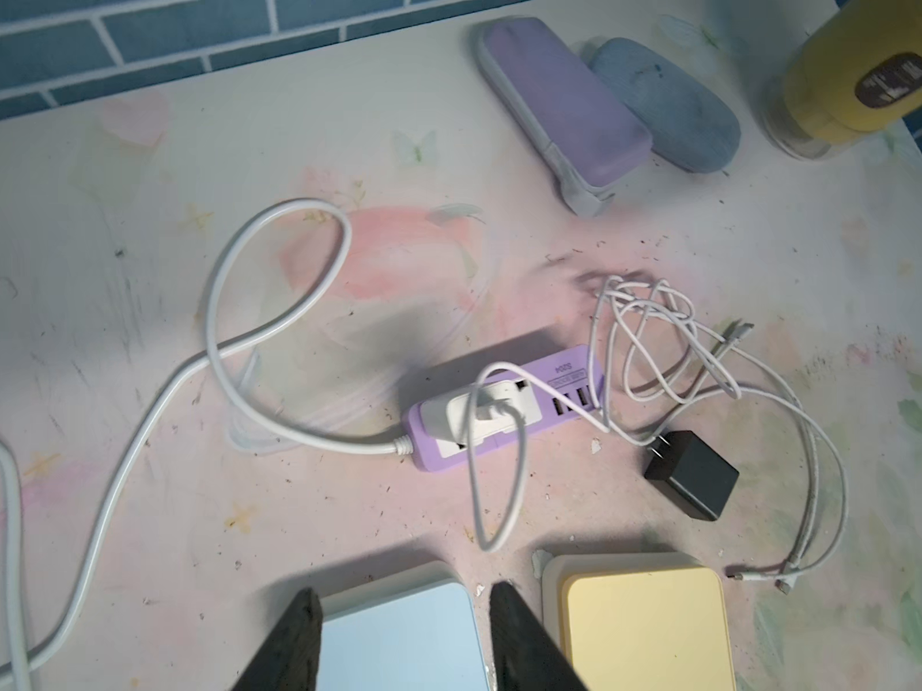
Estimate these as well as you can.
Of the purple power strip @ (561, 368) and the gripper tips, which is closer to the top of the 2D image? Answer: The purple power strip @ (561, 368) is closer to the top edge than the gripper tips.
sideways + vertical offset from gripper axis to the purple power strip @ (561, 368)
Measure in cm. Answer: Aligning the claw with the purple power strip @ (561, 368) in the gripper's own frame takes 12.0 centimetres to the right and 4.5 centimetres down.
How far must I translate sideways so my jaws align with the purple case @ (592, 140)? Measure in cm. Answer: Probably 15.4 centimetres to the right.
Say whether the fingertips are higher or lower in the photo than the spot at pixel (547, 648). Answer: The fingertips are higher in the photo.
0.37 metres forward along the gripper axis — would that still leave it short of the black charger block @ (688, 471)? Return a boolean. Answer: False
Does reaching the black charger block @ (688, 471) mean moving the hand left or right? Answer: The black charger block @ (688, 471)? right.
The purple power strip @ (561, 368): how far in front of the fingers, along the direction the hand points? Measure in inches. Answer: 8.0 inches from the fingertips.
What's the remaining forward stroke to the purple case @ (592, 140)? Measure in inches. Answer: About 11.9 inches, forward only.
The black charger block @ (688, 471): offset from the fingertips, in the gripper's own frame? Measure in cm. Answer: The hand-frame displacement from the fingertips to the black charger block @ (688, 471) is 22.4 centimetres to the right, 11.6 centimetres down and 17.6 centimetres forward.
